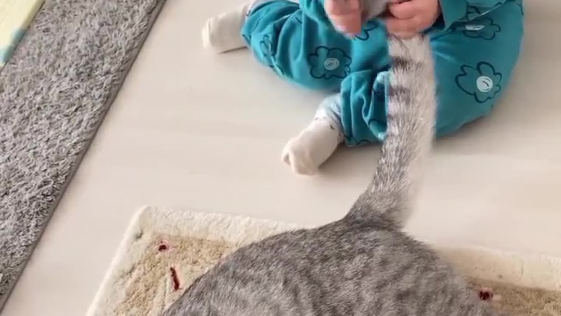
* **the white sock @ 313,144 range from camera (meters):** 1.6
* **depth of pixel 44,122 (meters):** 1.8
* **pixel 253,114 distance from viewpoint (meters):** 1.8
* **pixel 111,127 depth from viewpoint (meters):** 1.8
* **depth reading for pixel 338,67 (meters):** 1.7
* **Euclidean distance pixel 44,122 to the white sock @ 313,144 (meters):** 0.4
* **direct distance pixel 253,114–pixel 111,127 (meters):** 0.2
